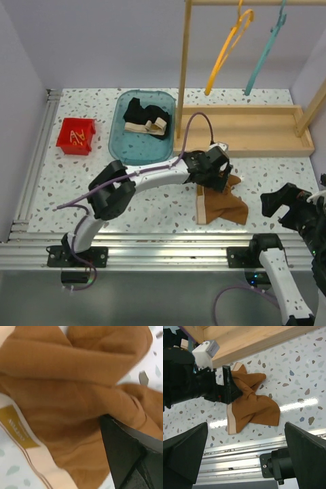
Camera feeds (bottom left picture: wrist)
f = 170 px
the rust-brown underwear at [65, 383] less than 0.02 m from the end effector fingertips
no
